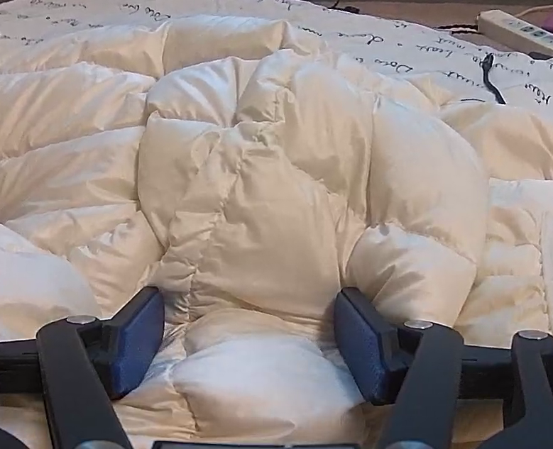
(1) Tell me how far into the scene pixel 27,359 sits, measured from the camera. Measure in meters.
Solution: Around 0.082 m.
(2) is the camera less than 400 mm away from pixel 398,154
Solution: Yes.
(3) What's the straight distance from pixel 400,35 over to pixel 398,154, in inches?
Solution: Around 15.8 in.
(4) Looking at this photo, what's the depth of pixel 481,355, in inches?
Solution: Around 3.5 in.
